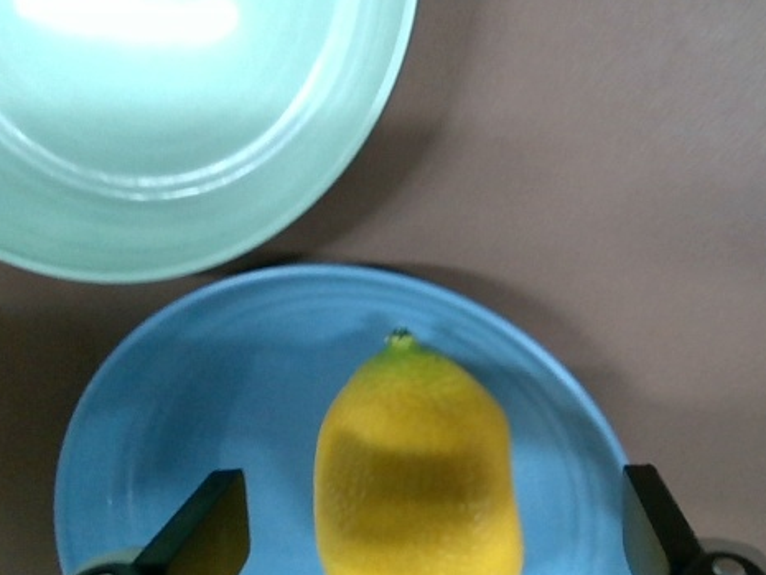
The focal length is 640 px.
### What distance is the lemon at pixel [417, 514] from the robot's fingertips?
11 mm

